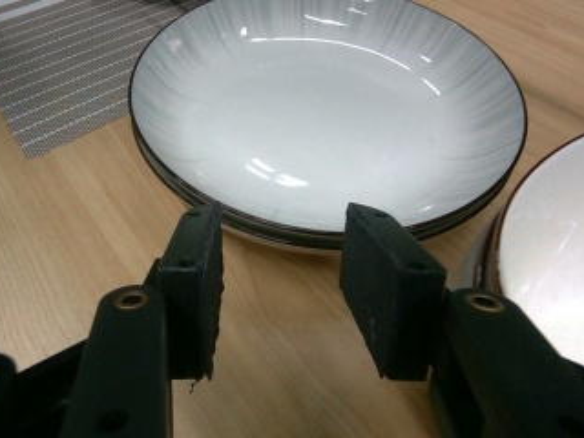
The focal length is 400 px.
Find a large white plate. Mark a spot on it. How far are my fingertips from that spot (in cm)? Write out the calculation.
Where the fingertips would meet: pixel (275, 241), depth ≈ 11.2 cm
Large white plate: pixel (323, 110), depth ≈ 21.4 cm
Ahead = object depth - fingertip depth = 21.4 - 11.2 = 10.2 cm
Right of the fingertips ≈ 3.4 cm
Down from the fingertips ≈ -6.5 cm
Straight-line distance = √(ahead² + right² + down²) = √(10.2² + 3.4² + (-6.5)²) = 12.6 cm
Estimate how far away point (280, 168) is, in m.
0.19
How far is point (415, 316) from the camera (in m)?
0.07
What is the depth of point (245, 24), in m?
0.23
